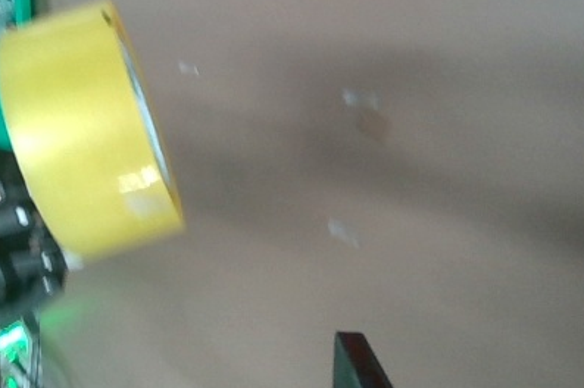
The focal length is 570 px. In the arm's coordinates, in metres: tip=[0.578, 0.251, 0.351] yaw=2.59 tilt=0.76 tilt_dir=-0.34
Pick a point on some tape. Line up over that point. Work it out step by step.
Tape: at (81, 125)
Going straight down, the gripper lands at: (519, 122)
Error right in the picture ~ -0.094 m
Error up in the picture ~ 0.043 m
Picture right, in the arm's axes = (cos(yaw), sin(yaw)) = (cos(2.59), sin(2.59)) = (-0.852, 0.524)
Picture up, in the arm's axes = (-sin(yaw), cos(yaw)) = (-0.524, -0.852)
Move = error right * picture right + error up * picture up = -0.094 * (-0.852, 0.524) + 0.043 * (-0.524, -0.852) = (0.058, -0.086) m
Goal = tip + move = (0.578, 0.251) + (0.058, -0.086) = (0.636, 0.165) m
Distance to move = sqrt(0.058**2 + (-0.086)**2) = 0.104 m
Lined up to begin with (within 0.02 m)? 0.104 >= 0.02, so no
